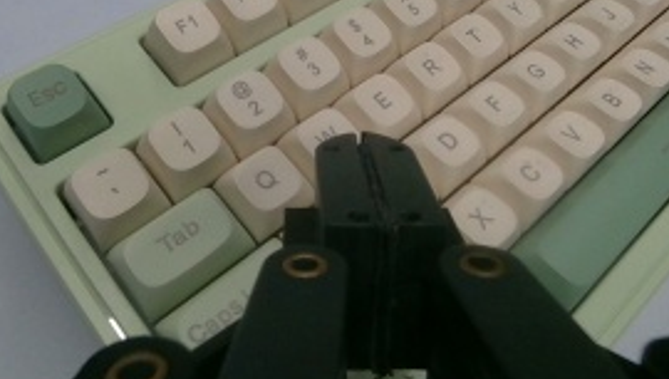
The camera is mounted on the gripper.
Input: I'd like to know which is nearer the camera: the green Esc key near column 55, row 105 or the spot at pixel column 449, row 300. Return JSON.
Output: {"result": "spot at pixel column 449, row 300"}
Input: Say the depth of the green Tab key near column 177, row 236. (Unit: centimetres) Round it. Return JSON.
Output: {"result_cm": 11}
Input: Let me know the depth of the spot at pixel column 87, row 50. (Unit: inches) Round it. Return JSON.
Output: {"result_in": 5}
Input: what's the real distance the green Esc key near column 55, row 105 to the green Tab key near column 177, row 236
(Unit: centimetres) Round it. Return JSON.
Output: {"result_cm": 4}
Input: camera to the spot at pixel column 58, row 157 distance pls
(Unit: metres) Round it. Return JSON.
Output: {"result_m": 0.12}
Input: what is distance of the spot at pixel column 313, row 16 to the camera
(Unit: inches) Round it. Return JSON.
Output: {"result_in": 6}
